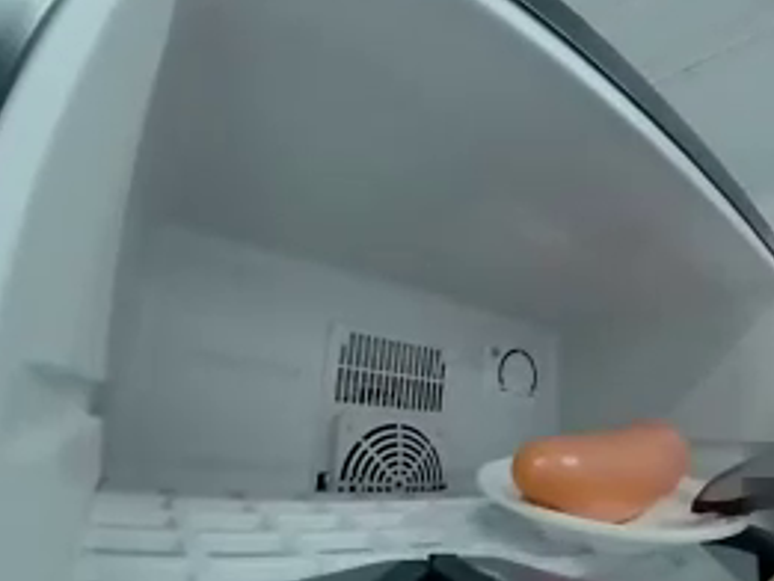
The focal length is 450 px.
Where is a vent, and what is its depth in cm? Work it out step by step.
Location: (375, 372)
Edge pixels: (386, 408), (393, 338)
Apparent size = √((393 - 386)² + (408 - 338)²) = 70 px
True size ≈ 4.8 cm
Distance = focal length · true size / apparent size = 450 · 4.8 / 70 = 30.9 cm
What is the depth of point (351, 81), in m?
0.12
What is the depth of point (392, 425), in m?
0.30
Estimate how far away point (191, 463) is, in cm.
22.3
